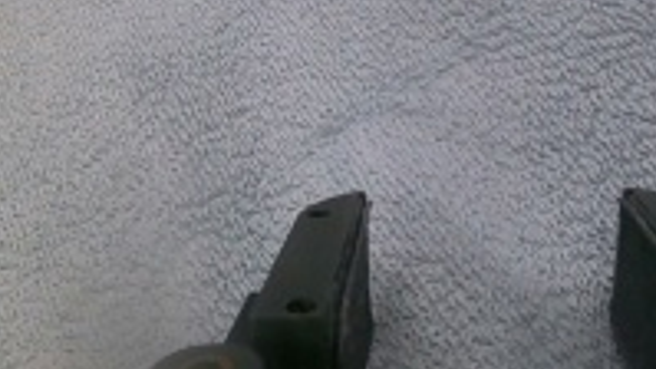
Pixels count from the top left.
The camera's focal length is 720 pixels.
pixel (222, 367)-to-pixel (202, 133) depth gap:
12.0 cm
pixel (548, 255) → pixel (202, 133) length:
9.6 cm
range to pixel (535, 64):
16.6 cm
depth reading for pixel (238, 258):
16.8 cm
